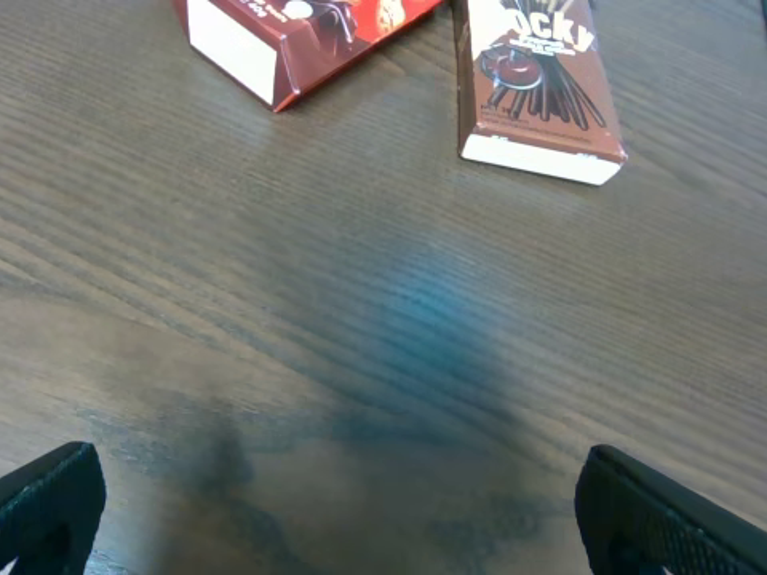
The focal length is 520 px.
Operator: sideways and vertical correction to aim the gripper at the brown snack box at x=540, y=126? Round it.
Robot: 9 cm to the right; 3 cm up.
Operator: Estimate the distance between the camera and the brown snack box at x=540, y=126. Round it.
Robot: 24 cm.
